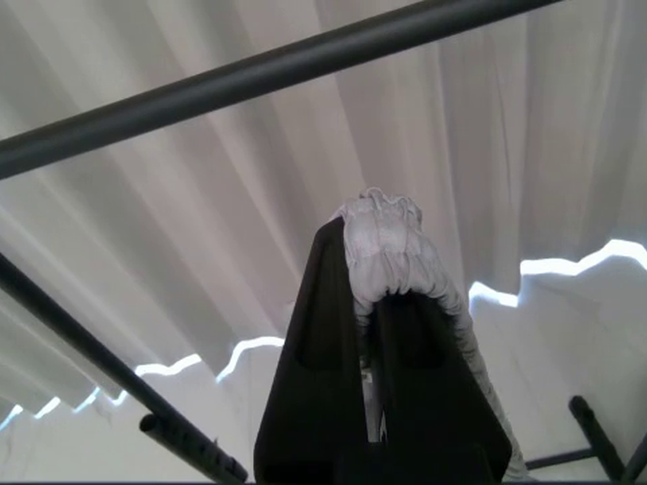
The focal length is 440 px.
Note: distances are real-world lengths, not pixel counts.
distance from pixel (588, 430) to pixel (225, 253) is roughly 0.996 m
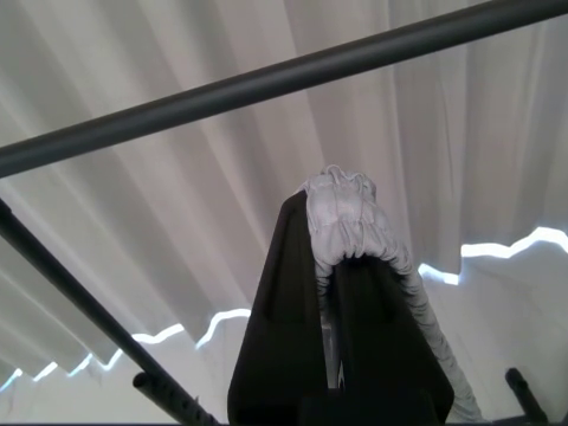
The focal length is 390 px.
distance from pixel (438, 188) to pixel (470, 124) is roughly 0.205 m
